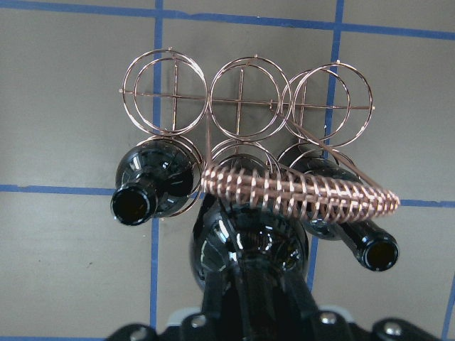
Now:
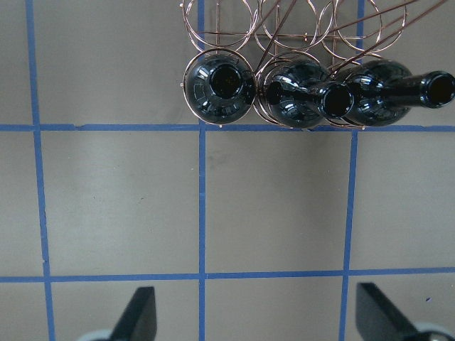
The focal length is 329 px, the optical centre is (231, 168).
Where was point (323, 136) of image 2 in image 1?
hidden
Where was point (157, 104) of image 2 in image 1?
[107, 167]
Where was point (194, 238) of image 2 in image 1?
[145, 304]
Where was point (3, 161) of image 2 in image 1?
out of view
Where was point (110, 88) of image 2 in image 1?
[56, 149]
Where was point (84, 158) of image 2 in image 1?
[29, 221]
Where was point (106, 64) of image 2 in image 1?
[52, 123]
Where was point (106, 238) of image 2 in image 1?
[52, 301]
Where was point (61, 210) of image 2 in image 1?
[4, 272]
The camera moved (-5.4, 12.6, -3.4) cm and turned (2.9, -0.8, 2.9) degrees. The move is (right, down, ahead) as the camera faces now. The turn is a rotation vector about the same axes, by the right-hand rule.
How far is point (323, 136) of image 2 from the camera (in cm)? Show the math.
Same point in image 1: hidden, so can't triangulate
Depth by eye ≈ 50.9 cm
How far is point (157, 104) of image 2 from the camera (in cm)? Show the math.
Same point in image 1: (107, 167)
Lens distortion: small
Without the rotation = (107, 167) rotated by (-2.9, 0.8, -2.9) degrees = (113, 190)
Disparity in y = 190 - 104 = 86 px
Pixels from centre = 190 - 168 = 22 px
Depth = (focal length * move down - pixels from centre * move ahead) / disparity = (329 * 12.6 - 22 * (-3.4)) / 86 = (4145.4 - (-74.8)) / 86 = 4220.2 / 86 = 49.1 cm
